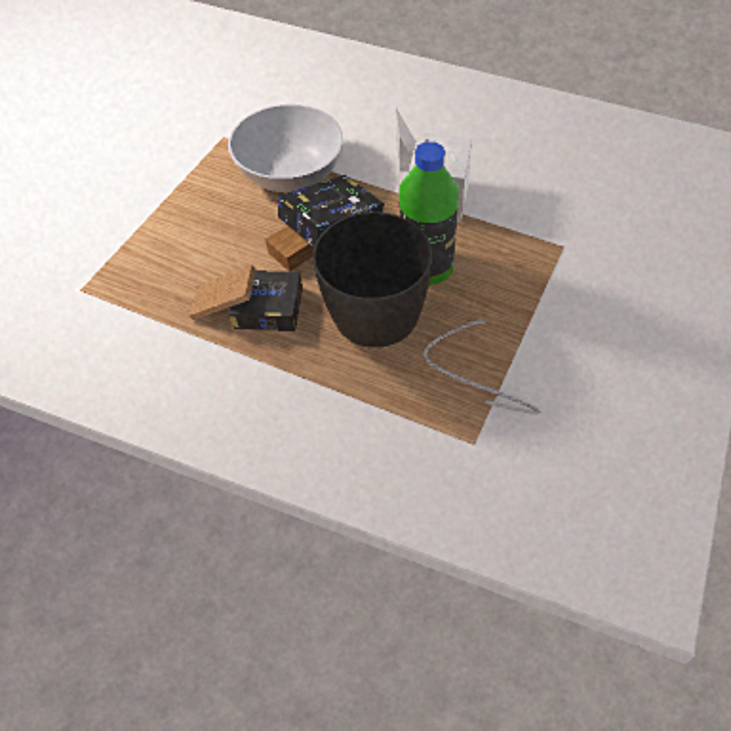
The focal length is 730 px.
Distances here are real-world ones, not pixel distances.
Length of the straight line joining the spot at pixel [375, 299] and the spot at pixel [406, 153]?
approx. 307 millimetres
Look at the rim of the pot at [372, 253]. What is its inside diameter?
approx. 116 millimetres
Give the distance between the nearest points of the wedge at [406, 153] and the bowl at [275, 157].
approx. 70 millimetres
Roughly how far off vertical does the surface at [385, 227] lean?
approx. 3 degrees
